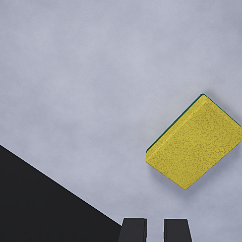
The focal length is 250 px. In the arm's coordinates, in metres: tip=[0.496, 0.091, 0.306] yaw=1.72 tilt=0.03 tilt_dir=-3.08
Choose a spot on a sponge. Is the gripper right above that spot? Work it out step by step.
Sponge: at (194, 142)
Spot straight below the gripper: (157, 87)
Error right in the picture ≈ 0.047 m
Error up in the picture ≈ -0.061 m
Picture right, in the arm's axes = (cos(yaw), sin(yaw)) = (cos(1.72), sin(1.72)) = (-0.149, 0.989)
Picture up, in the arm's axes = (-sin(yaw), cos(yaw)) = (-0.989, -0.149)
Move = error right × picture right + error up × picture up = 0.047 × (-0.149, 0.989) + (-0.061) × (-0.989, -0.149) = (0.053, 0.056) m
Target = tip + move = (0.496, 0.091) + (0.053, 0.056) = (0.549, 0.147) m
Distance to move = √(0.053² + 0.056²) = 0.077 m
Lined up (within 0.02 m)? 0.077 ≥ 0.02, so no
